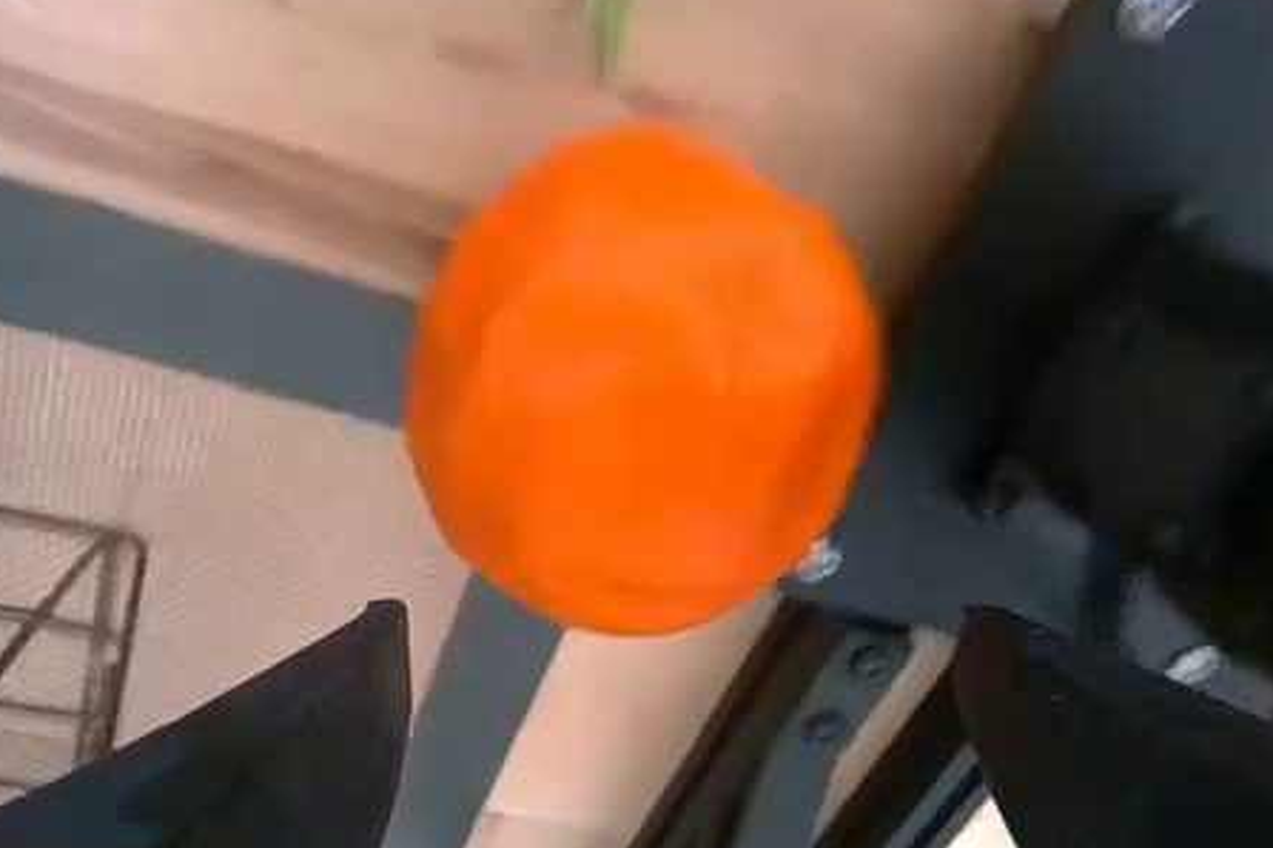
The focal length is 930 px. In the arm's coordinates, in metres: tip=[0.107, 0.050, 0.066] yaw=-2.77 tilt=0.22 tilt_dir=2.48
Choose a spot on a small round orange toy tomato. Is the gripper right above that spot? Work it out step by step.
Small round orange toy tomato: pixel (647, 377)
Where the gripper would land: (676, 548)
Offset right in the picture: about -0.004 m
Offset up in the picture: about 0.023 m
Picture right, in the arm's axes = (cos(yaw), sin(yaw)) = (cos(-2.77), sin(-2.77)) = (-0.932, -0.363)
Picture up, in the arm's axes = (-sin(yaw), cos(yaw)) = (0.363, -0.932)
Move = offset right * picture right + offset up * picture up = -0.004 * (-0.932, -0.363) + 0.023 * (0.363, -0.932) = (0.012, -0.020) m
Target = tip + move = (0.107, 0.050) + (0.012, -0.020) = (0.119, 0.030) m
Distance to move = sqrt(0.012^2 + (-0.020)^2) = 0.023 m
Lined up (within 0.02 m)? 0.023 >= 0.02, so no
